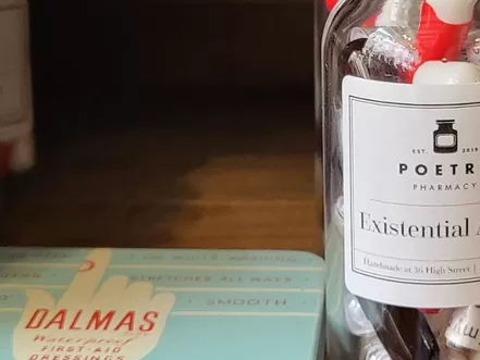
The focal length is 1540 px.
Question: How far would I have to move to get from the glass bottle at (435, 136) to the white label at (440, 189) in a straight line? Round it.
Answer: The direct distance between the glass bottle at (435, 136) and the white label at (440, 189) works out to 1 centimeter.

Question: how far between the dark brown capsule at (403, 336) and the spot at (455, 120)
Round it.
Answer: Between the dark brown capsule at (403, 336) and the spot at (455, 120), the distance is 4 centimeters.

Question: how far away is the glass bottle at (435, 136) from the camera in this shot
Round it.
Answer: The glass bottle at (435, 136) is at a depth of 26 centimeters.

Question: distance camera the dark brown capsule at (403, 336)
Round it.
Answer: The camera's distance to the dark brown capsule at (403, 336) comes out to 27 centimeters.

Question: Estimate the camera's range to the white label at (440, 189). Round it.
Answer: The depth of the white label at (440, 189) is 27 centimeters.

Question: Distance between the spot at (369, 255) and the spot at (71, 225) please
Round it.
Answer: The actual distance between the spot at (369, 255) and the spot at (71, 225) is close to 11 centimeters.

